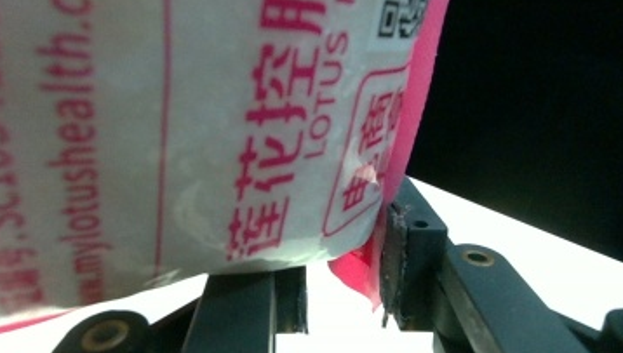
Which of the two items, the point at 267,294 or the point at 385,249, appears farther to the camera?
the point at 385,249

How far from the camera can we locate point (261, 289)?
0.064 meters

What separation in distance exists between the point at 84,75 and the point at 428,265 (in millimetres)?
67

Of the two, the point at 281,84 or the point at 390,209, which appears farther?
the point at 390,209

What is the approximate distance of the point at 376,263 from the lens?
88 millimetres

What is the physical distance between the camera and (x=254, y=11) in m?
0.045

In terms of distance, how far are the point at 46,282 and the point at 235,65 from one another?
0.040 metres

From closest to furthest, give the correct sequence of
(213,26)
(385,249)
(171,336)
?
(213,26)
(171,336)
(385,249)

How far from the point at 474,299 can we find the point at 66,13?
6.8cm

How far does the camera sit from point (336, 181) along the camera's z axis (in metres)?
0.066

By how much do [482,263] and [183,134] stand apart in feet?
0.189

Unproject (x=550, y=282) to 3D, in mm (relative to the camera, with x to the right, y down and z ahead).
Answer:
(142, 63, 225)

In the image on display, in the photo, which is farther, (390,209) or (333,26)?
(390,209)

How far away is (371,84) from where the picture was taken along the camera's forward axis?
0.198 ft

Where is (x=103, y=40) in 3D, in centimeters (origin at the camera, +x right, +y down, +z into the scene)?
(-2.3, -1.5, 4.1)

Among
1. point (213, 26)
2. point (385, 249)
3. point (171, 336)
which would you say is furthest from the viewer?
point (385, 249)

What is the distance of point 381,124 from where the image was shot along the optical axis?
0.067 meters

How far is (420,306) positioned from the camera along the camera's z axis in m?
0.080

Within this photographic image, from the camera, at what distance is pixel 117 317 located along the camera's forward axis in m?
0.061

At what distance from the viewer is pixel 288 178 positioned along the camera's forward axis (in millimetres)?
61

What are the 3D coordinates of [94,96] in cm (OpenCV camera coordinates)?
(-2.5, -0.9, 4.3)

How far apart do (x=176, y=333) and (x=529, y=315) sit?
0.187 feet
